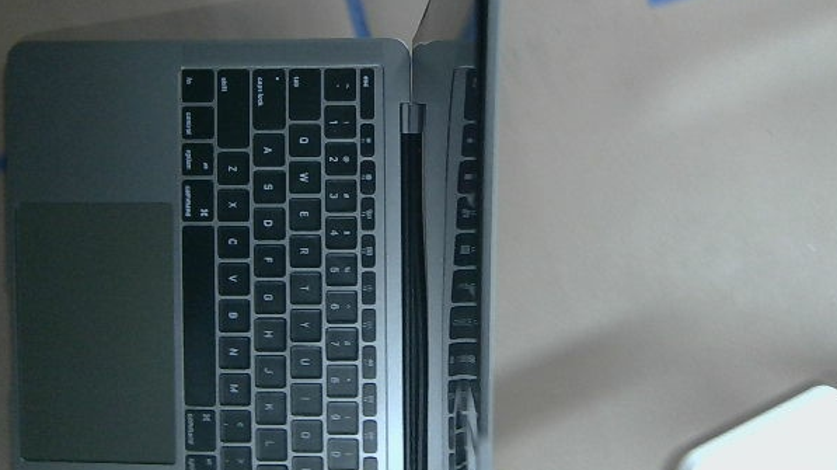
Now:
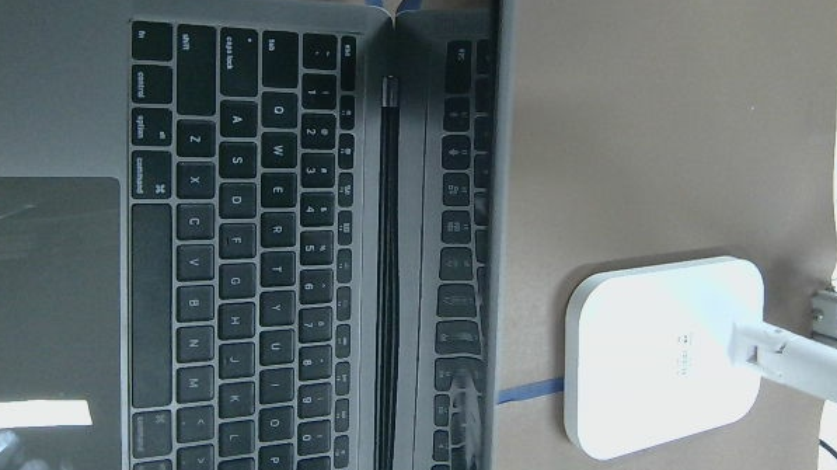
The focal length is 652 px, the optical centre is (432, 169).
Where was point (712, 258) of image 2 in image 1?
[804, 393]
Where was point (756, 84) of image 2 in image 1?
[811, 221]
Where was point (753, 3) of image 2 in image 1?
[791, 149]
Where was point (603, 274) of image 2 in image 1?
[699, 449]
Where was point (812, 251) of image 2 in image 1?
out of view
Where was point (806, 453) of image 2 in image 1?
out of view
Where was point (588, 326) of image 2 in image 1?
out of view
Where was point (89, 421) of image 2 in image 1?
out of view
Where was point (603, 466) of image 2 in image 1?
out of view
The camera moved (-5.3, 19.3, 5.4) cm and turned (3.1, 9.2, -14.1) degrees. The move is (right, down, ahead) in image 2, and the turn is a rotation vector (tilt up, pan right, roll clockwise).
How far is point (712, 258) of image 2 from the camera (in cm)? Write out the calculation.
Same point in image 1: (804, 393)
Lens distortion: small
Corrected for the turn = (804, 393) rotated by (-3.1, -9.2, 14.1) degrees = (618, 485)
Disparity in y = 485 − 258 = 227 px
Pixels from centre = 485 − 169 = 316 px
Depth = (focal length × move down − pixels from centre × move ahead) ÷ disparity = (652 × 19.3 − 316 × 5.4) ÷ 227 = (12583.6 − 1706.4) ÷ 227 = 10877.2 ÷ 227 = 47.9 cm
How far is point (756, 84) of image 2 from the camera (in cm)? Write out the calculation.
Same point in image 1: (811, 221)
Lens distortion: small
Corrected for the turn = (811, 221) rotated by (-3.1, -9.2, 14.1) degrees = (659, 324)
Disparity in y = 324 − 84 = 240 px
Pixels from centre = 324 − 169 = 155 px
Depth = (focal length × move down − pixels from centre × move ahead) ÷ disparity = (652 × 19.3 − 155 × 5.4) ÷ 240 = (12583.6 − 837) ÷ 240 = 11746.6 ÷ 240 = 48.9 cm
